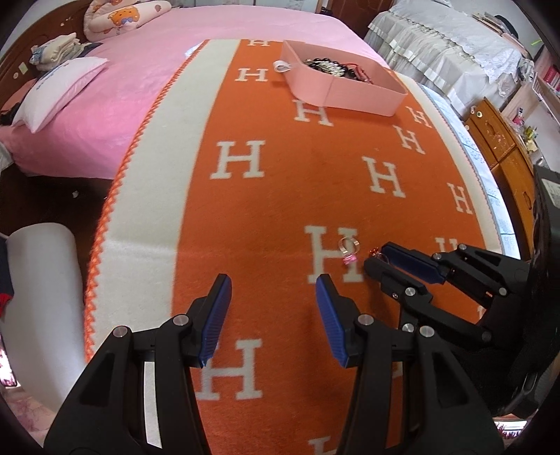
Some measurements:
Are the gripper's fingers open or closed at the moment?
Open

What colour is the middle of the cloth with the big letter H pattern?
Orange-brown

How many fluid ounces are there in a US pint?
There are 16 US fluid ounces in a US pint.

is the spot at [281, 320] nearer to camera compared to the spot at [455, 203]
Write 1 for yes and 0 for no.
1

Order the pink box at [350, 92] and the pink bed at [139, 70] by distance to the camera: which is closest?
pink box

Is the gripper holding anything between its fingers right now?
No, nothing

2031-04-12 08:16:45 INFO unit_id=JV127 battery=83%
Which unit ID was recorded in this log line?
JV127

